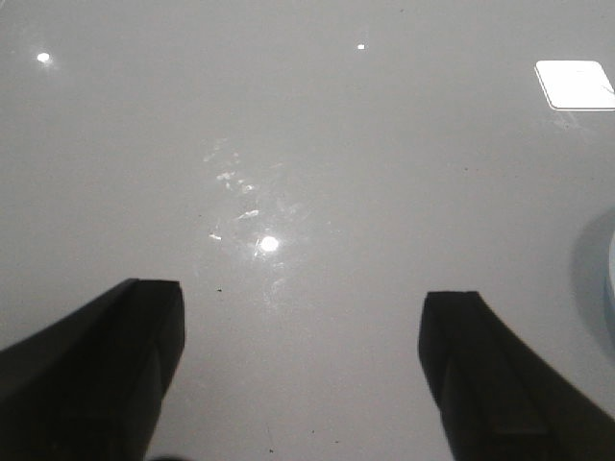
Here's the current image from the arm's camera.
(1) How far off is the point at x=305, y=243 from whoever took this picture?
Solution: ~37.1 cm.
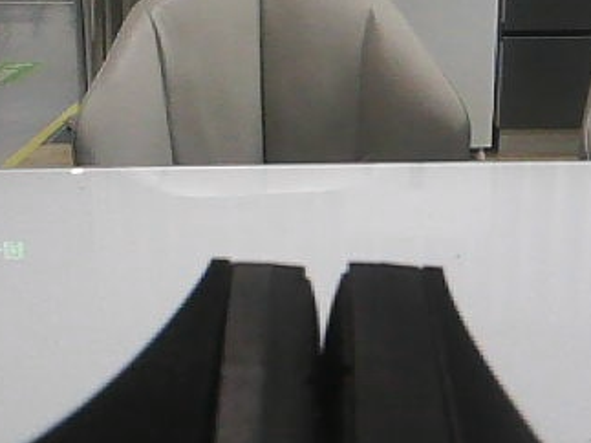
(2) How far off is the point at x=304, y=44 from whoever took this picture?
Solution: ~115.1 cm.
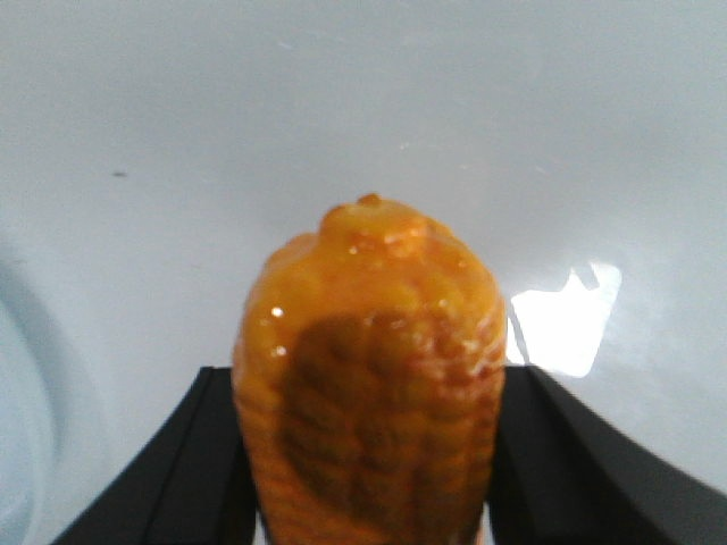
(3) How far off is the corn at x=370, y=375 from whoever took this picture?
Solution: ~8.2 cm.
